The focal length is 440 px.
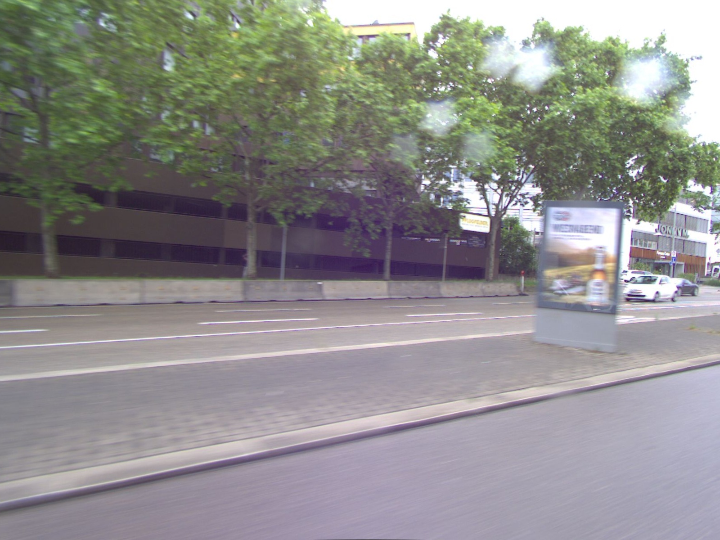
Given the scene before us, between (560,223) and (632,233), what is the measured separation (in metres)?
56.3

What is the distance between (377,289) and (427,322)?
10363 millimetres

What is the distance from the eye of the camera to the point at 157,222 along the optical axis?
2485 centimetres

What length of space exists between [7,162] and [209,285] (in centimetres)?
955

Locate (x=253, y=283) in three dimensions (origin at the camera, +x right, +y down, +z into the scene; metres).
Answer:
(-4.21, 0.51, 17.70)

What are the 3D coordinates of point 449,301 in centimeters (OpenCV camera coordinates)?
(363, 124, 1785)

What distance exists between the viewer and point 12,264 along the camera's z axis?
21.8 meters

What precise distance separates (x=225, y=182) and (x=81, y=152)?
629cm

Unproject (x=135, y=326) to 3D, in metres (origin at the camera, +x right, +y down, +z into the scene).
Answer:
(-4.60, 1.12, 9.21)

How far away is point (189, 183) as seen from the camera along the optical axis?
25512 millimetres

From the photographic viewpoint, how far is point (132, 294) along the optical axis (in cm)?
1542

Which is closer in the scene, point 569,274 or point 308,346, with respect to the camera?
point 308,346

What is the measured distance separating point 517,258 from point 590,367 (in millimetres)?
38733

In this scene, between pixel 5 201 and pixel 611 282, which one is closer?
pixel 611 282

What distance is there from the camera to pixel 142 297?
15.5 m

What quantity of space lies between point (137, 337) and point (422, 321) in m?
6.21

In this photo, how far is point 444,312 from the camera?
1327 centimetres

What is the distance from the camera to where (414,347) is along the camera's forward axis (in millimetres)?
6927

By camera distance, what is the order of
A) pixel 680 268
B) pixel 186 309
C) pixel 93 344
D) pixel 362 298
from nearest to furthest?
1. pixel 93 344
2. pixel 186 309
3. pixel 362 298
4. pixel 680 268

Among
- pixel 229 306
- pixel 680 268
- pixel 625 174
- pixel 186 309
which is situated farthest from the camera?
pixel 680 268

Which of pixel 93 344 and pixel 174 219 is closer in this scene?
pixel 93 344

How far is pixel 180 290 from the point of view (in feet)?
53.4

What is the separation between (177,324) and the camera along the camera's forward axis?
31.7 ft
